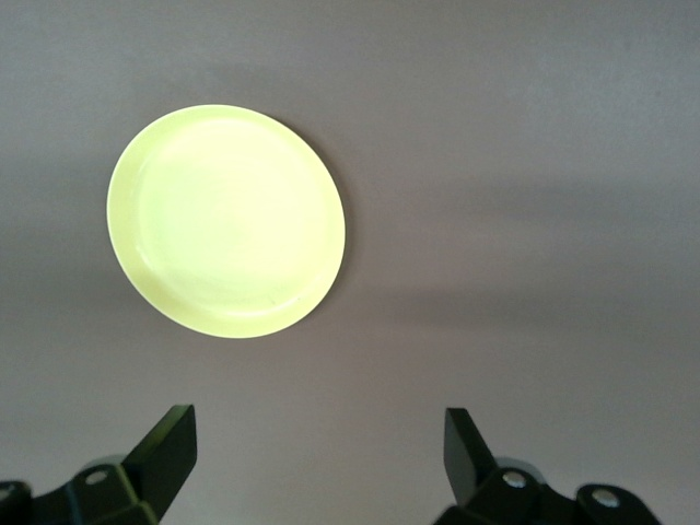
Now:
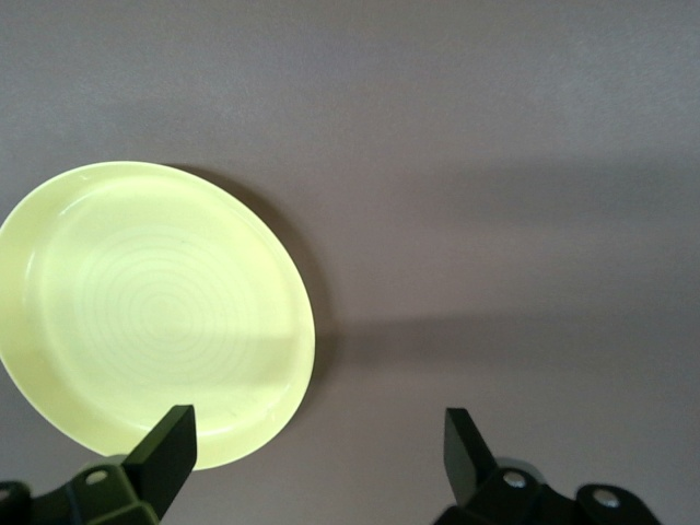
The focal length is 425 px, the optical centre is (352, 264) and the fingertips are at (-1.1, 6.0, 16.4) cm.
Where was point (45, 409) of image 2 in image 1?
[139, 286]
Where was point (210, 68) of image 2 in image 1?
[292, 46]
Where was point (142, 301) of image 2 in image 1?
[218, 209]
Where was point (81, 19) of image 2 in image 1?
[202, 0]
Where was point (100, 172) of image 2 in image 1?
[207, 111]
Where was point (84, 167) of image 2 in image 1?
[197, 107]
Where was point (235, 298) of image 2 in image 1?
[288, 216]
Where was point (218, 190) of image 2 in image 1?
[294, 135]
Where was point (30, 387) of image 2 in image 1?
[127, 266]
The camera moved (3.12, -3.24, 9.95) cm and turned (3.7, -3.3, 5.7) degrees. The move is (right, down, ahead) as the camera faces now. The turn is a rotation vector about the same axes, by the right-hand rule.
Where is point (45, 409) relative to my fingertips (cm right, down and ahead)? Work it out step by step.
Same point in image 1: (139, 286)
Lens distortion: small
With the camera's turn undone = (139, 286) rotated by (-3.7, 3.3, -5.7) degrees = (172, 332)
Disparity in x = 172 - 45 = 127 px
Pixels from centre = 172 - 352 = -180 px
Depth = (focal length × move right - pixels from centre × move ahead) / disparity = (425 × 3.12 - (-180) × 9.95) / 127 = (1326 - (-1791)) / 127 = 3117 / 127 = 24.5 cm
Right of the camera ≈ -17.9 cm
Down from the camera ≈ 8.5 cm
From the fingertips = (right, down, depth) - fingertips = (-17.9, 8.5, 24.5) - (-1.1, 6.0, 16.4) = (-16.8, 2.5, 8.1) cm
Between the fingers? no
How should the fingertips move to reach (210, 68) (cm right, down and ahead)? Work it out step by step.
Same point in image 1: (292, 46)
Lens distortion: small
With the camera's turn undone = (292, 46) rotated by (-3.7, 3.3, -5.7) degrees = (299, 87)
Disparity in x = 299 - 210 = 89 px
Pixels from centre = 299 - 352 = -53 px
Depth = (focal length × move right - pixels from centre × move ahead) / disparity = (425 × 3.12 - (-53) × 9.95) / 89 = (1326 - (-527.35)) / 89 = 1853.35 / 89 = 20.8 cm
Right of the camera = (x - centre x) × depth / focal length = (210 - 352) × 20.8 / 425 = -6.9 cm
Down from the camera = (y - centre y) × depth / focal length = (68 - 264) × 20.8 / 425 = -9.6 cm
From the fingertips = (right, down, depth) - fingertips = (-6.9, -9.6, 20.8) - (-1.1, 6.0, 16.4) = (-5.8, -15.6, 4.4) cm
Between the fingers? no
